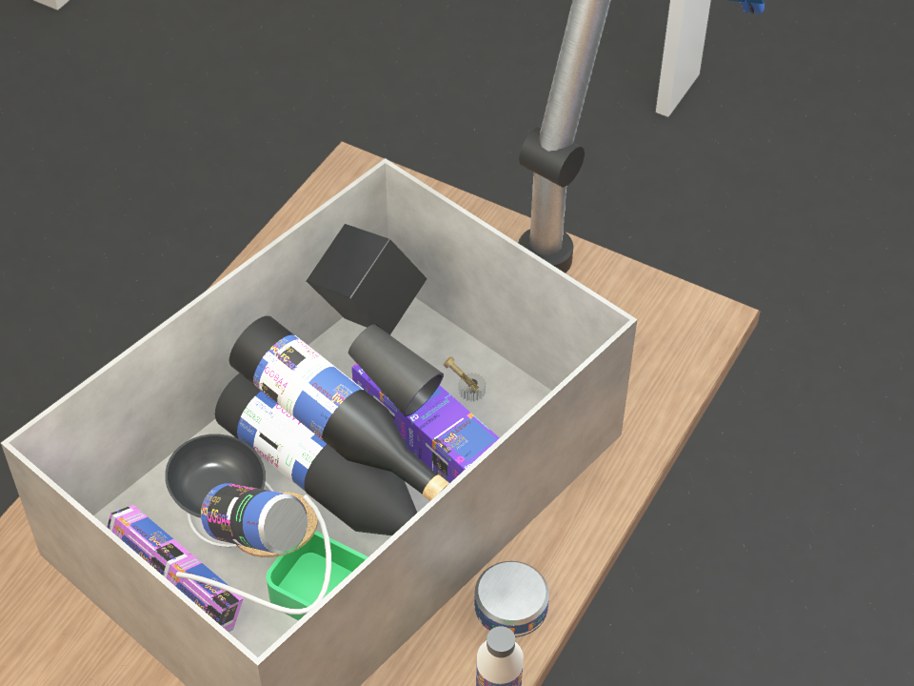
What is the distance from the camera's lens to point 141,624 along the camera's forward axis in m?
1.772

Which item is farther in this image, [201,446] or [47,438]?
[201,446]

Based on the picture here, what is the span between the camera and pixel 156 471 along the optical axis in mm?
1979

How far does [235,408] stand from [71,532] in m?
0.280

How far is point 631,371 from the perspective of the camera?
2.089 metres

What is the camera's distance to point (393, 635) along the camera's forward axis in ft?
5.878

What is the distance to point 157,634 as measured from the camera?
68.86 inches

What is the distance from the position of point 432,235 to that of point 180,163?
1465 mm

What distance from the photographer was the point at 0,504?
9.257 feet

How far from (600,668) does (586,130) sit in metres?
1.291

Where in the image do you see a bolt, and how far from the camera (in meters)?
(460, 373), 2.030 meters

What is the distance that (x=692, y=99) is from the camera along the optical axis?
3.520 metres

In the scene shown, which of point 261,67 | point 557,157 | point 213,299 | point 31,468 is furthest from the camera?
point 261,67

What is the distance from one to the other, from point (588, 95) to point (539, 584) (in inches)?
74.14

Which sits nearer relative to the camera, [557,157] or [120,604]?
[120,604]

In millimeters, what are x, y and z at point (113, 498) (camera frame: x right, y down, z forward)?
(-415, 188, 1950)

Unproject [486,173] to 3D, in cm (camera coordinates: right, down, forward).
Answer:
(6.3, -35.3, 336.5)

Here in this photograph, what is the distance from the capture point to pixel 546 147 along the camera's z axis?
203.7 centimetres
